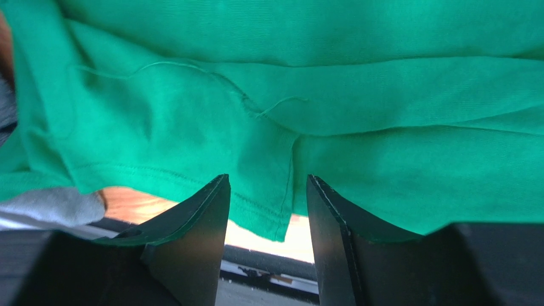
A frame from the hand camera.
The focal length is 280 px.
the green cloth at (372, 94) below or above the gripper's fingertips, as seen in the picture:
above
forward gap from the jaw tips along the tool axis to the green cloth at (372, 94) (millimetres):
19
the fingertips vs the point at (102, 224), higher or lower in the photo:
higher
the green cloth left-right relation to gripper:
right
